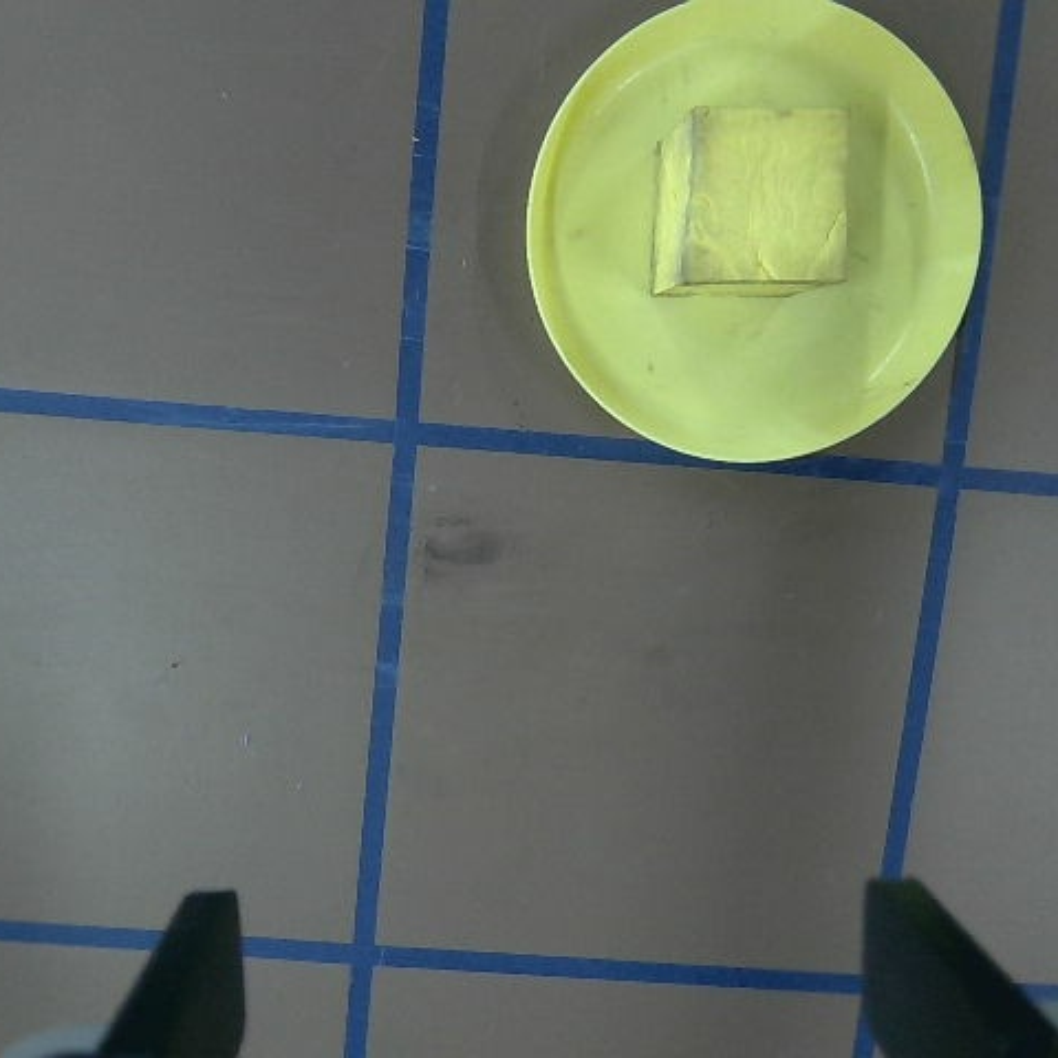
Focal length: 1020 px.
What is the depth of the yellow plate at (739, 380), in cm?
41.1
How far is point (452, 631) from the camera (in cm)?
44.4
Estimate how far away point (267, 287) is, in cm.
42.2
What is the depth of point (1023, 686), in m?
0.46
